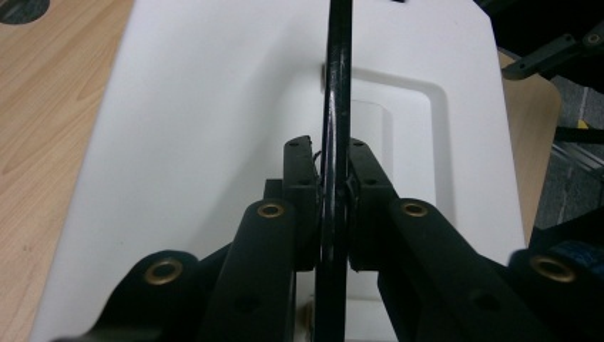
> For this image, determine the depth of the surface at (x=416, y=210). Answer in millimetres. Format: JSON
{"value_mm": 78}
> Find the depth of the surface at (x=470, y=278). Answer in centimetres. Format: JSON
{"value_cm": 5.5}
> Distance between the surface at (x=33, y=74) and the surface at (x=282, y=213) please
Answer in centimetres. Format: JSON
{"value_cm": 28.2}
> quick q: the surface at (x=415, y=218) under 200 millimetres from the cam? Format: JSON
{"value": true}
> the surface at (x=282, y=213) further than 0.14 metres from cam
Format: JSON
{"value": false}
